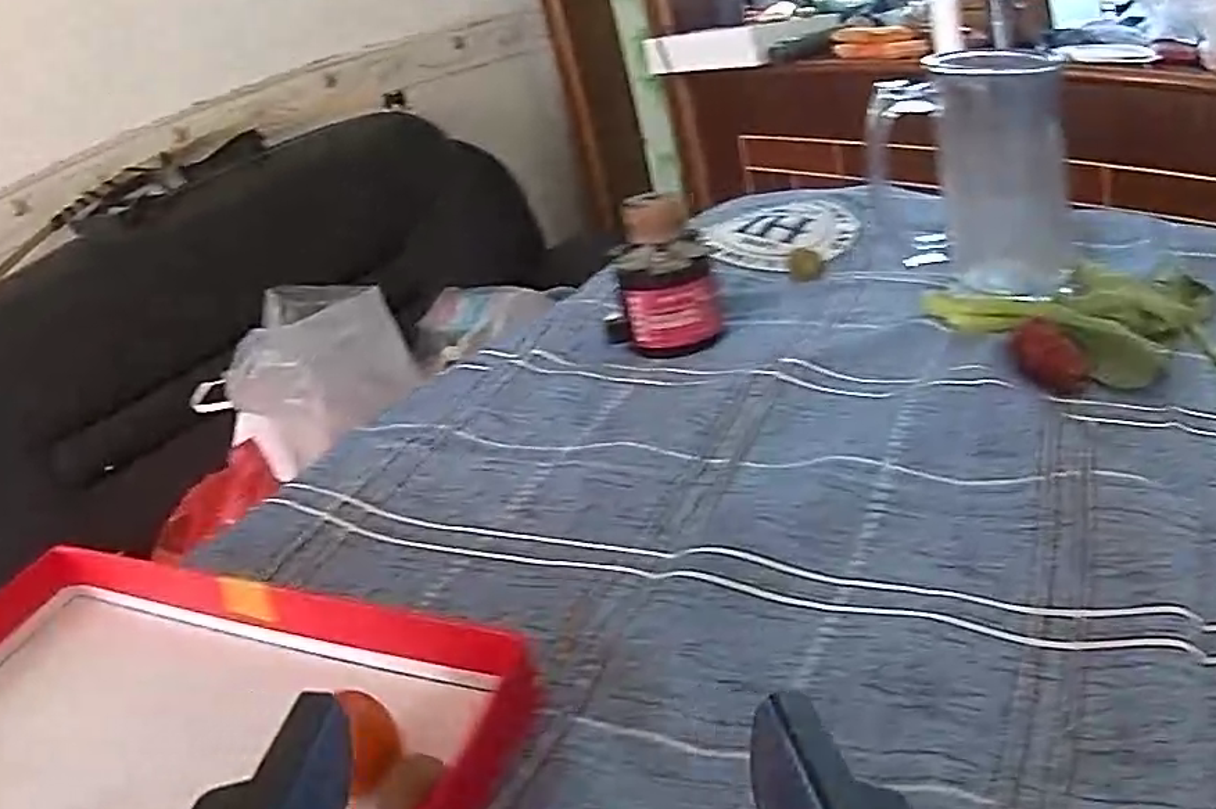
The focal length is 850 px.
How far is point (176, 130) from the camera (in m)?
1.213
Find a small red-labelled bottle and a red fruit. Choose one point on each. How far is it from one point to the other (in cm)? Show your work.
Small red-labelled bottle: at (667, 294), depth ≈ 46.1 cm
Red fruit: at (1044, 349), depth ≈ 35.4 cm
Gap in the image plane ≈ 17.6 cm
Depth gap = 46.1 - 35.4 = 10.7 cm
Total distance = sqrt(gap in the image plane^2 + depth gap^2) = sqrt(17.6^2 + 10.7^2) = 20.6 cm
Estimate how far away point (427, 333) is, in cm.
110.4
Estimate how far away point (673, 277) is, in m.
0.456
